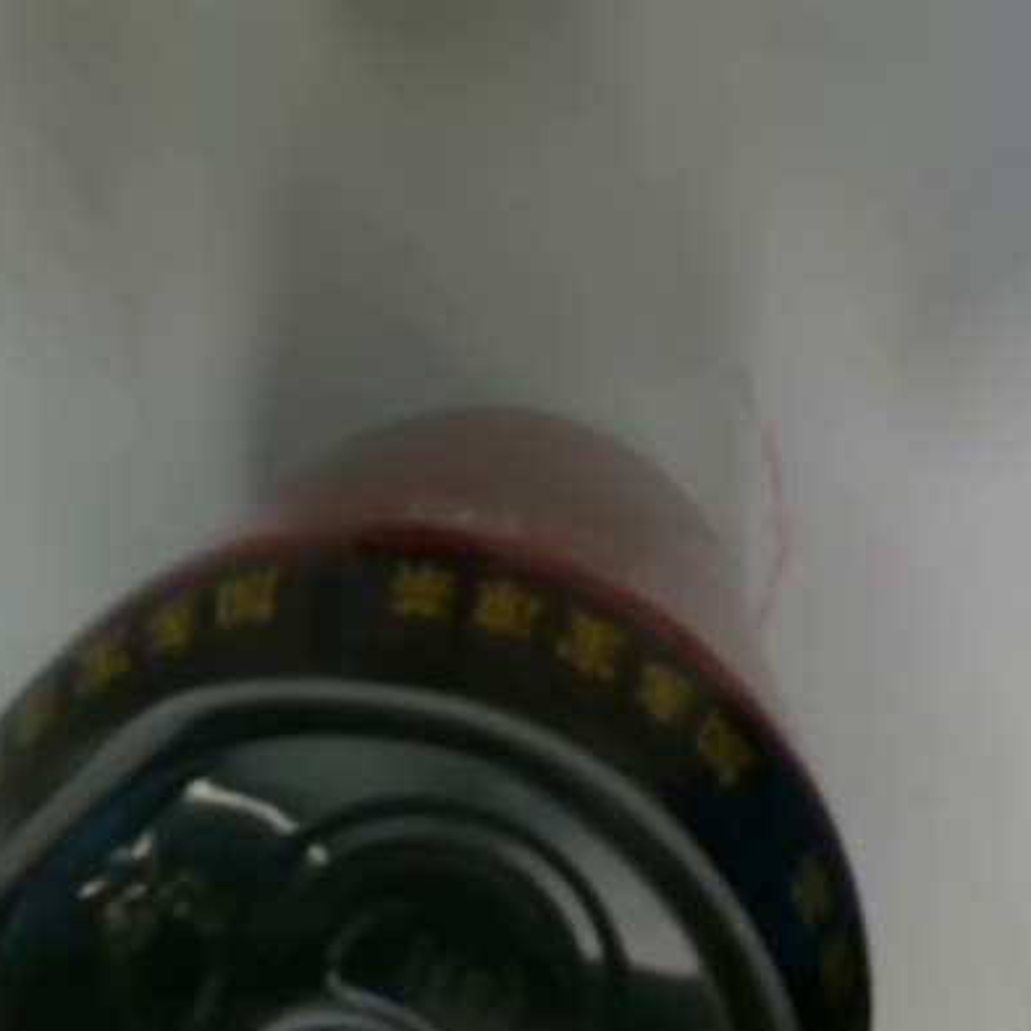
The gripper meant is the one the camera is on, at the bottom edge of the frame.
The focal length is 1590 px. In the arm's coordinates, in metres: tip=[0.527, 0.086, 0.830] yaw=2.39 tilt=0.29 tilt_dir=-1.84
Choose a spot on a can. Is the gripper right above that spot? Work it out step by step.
Can: at (389, 869)
Going straight down, the gripper lands at: (400, 1029)
Error right in the image: about 0.002 m
Error up in the image: about 0.020 m
Image right, in the arm's axes = (cos(yaw), sin(yaw)) = (cos(2.39), sin(2.39)) = (-0.731, 0.683)
Image up, in the arm's axes = (-sin(yaw), cos(yaw)) = (-0.683, -0.731)
Move = error right * image right + error up * image up = 0.002 * (-0.731, 0.683) + 0.020 * (-0.683, -0.731) = (-0.015, -0.013) m
Goal = tip + move = (0.527, 0.086) + (-0.015, -0.013) = (0.512, 0.073) m
Length of the move = sqrt((-0.015)^2 + (-0.013)^2) = 0.01985 m
Lined up (within 0.02 m)? 0.01985 < 0.02, so yes
